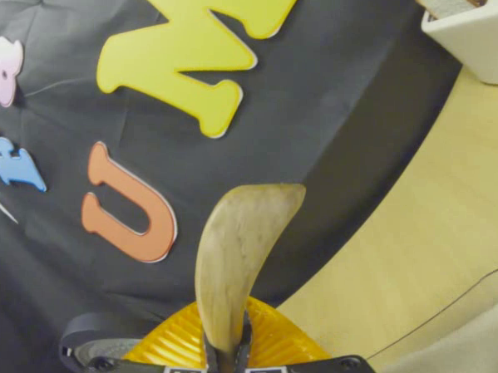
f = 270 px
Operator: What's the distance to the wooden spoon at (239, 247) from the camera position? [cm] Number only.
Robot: 9.2
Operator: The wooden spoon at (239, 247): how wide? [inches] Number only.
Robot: 0.9
